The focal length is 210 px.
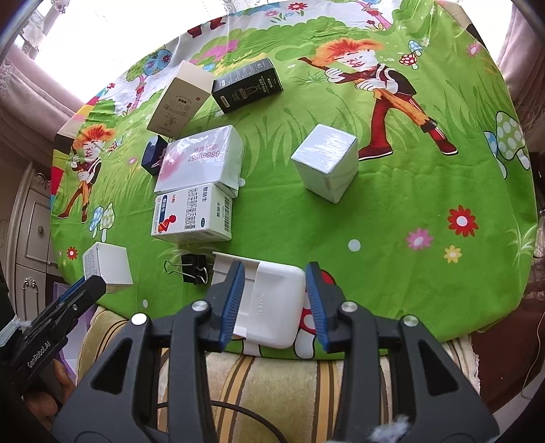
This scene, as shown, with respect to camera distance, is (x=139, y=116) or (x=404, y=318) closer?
(x=404, y=318)

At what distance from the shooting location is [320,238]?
0.540 feet

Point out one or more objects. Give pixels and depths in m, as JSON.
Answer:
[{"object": "black binder clip", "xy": [192, 269], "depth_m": 0.167}, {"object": "white plastic holder", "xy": [273, 302], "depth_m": 0.134}]

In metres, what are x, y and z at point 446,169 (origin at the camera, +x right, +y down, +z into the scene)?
(0.161, -0.040, 0.148)

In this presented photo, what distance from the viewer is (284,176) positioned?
7.62 inches

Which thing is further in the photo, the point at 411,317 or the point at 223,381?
the point at 223,381

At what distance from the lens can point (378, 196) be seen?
0.161m

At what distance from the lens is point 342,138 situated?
0.139 m

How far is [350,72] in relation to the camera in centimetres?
22.3

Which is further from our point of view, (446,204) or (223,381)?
(446,204)

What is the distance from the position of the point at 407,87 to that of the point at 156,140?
0.338m

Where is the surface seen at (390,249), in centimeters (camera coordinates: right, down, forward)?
(8.9, 2.9, 14.5)

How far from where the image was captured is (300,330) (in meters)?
0.144

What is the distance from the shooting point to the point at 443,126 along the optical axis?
0.161 meters

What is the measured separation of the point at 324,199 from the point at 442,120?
0.174 m

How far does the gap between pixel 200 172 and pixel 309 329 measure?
6.35 inches

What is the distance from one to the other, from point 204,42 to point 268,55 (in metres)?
0.231

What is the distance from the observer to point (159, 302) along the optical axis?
186 millimetres
